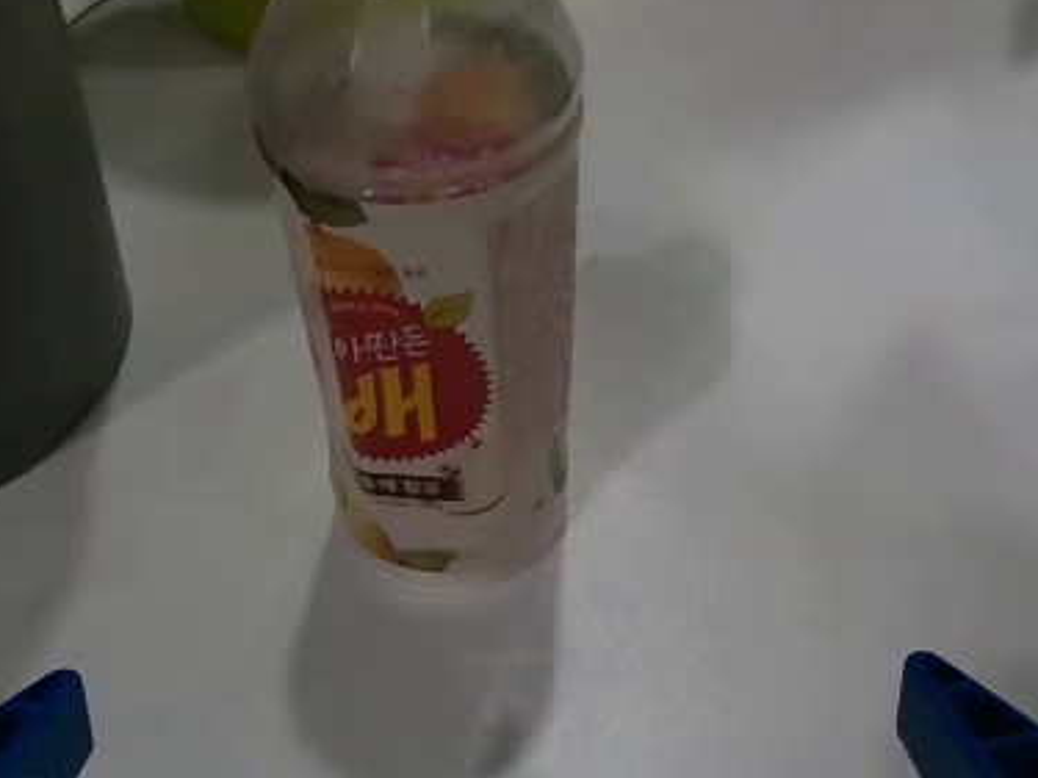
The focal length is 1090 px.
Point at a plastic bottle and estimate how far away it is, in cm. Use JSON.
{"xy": [416, 161], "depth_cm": 19.9}
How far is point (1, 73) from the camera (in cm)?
26.8
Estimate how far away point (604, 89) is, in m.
0.464
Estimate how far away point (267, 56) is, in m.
0.202
